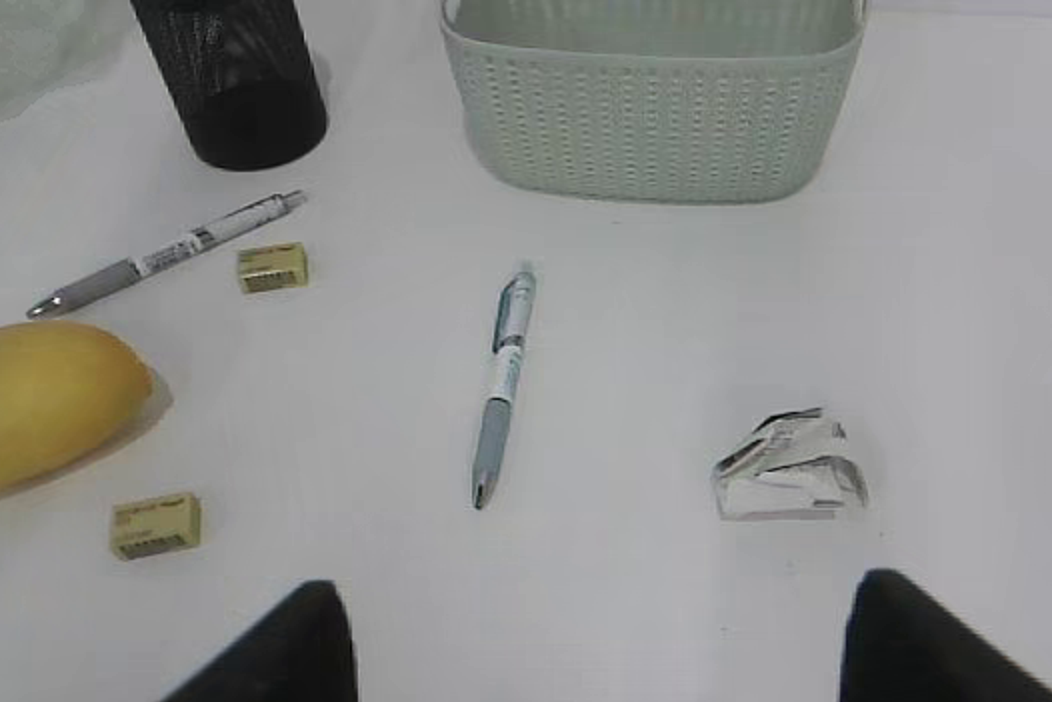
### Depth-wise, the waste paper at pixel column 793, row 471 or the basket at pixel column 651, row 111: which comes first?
The closer one is the waste paper.

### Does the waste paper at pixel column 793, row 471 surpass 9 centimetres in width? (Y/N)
N

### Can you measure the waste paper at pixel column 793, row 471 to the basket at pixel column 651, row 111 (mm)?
That's roughly 190 millimetres.

